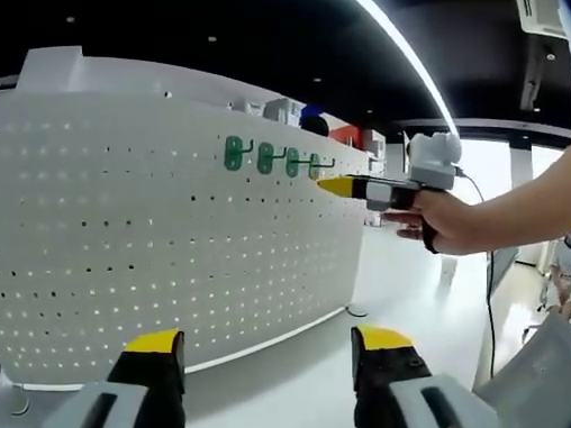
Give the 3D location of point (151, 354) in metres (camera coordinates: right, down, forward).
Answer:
(-0.051, 0.054, 0.069)

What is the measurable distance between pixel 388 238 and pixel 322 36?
2.304m

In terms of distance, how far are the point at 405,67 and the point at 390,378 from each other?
3713 mm

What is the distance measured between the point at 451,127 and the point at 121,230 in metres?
5.135

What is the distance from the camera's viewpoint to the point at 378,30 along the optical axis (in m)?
1.970

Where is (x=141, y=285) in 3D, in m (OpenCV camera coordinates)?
(-0.166, 0.083, 0.229)

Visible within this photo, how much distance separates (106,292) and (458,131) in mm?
5887

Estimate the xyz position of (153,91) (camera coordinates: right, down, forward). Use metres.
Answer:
(-1.458, -1.411, 2.131)

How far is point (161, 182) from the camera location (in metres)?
0.236

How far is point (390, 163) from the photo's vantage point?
198.41 inches

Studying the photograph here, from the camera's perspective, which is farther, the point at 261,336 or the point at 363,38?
the point at 363,38

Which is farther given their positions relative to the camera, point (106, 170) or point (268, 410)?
point (268, 410)

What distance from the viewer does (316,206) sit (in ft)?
1.355

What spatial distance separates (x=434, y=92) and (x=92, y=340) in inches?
151.54

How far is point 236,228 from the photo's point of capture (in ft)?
1.016

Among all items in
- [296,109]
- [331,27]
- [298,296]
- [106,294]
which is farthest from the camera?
[296,109]

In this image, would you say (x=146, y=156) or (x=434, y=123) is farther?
(x=434, y=123)

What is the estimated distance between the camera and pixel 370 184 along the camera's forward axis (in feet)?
0.950

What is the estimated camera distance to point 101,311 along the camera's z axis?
0.195 metres

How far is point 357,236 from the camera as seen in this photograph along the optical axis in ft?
1.731

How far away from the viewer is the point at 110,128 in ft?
0.613

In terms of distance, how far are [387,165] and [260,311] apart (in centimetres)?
546.1

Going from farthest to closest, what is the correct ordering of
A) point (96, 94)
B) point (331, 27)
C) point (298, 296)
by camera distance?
point (331, 27) > point (298, 296) > point (96, 94)
